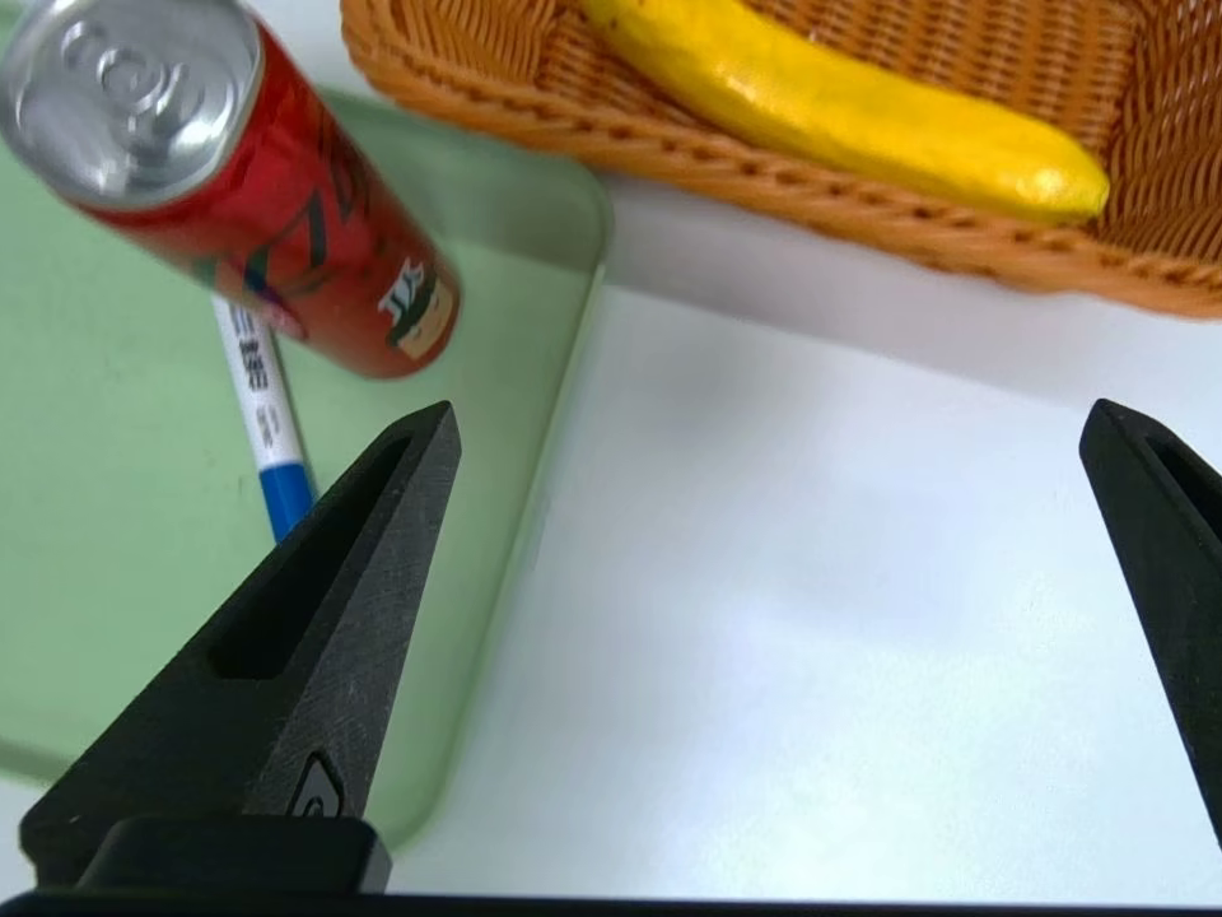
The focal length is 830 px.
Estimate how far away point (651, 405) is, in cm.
31.2
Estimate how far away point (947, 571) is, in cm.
30.6
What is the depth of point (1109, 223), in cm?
30.7
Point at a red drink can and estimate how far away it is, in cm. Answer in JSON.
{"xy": [308, 231], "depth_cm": 19.9}
